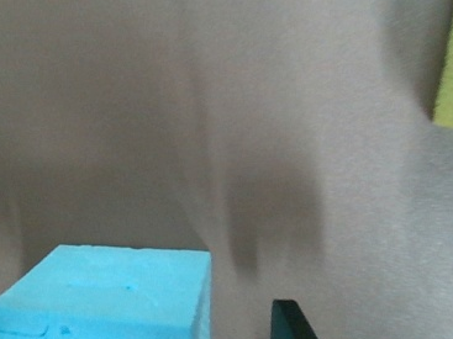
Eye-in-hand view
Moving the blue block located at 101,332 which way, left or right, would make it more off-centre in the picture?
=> left
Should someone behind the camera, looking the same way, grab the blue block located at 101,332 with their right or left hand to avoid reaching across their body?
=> left
